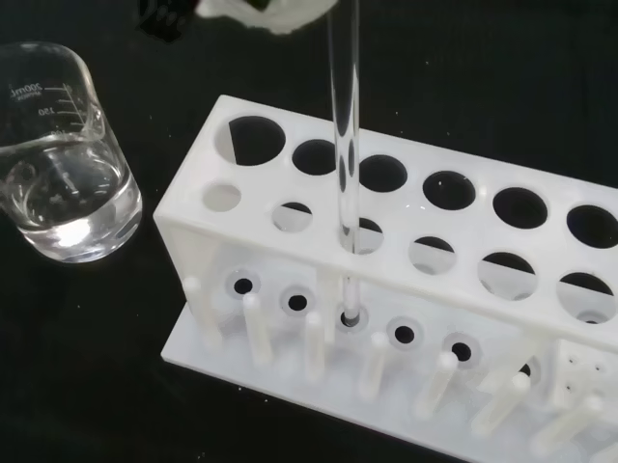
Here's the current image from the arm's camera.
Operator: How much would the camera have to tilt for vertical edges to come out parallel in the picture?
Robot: 58 deg
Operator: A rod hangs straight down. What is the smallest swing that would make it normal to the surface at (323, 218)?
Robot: 2 deg
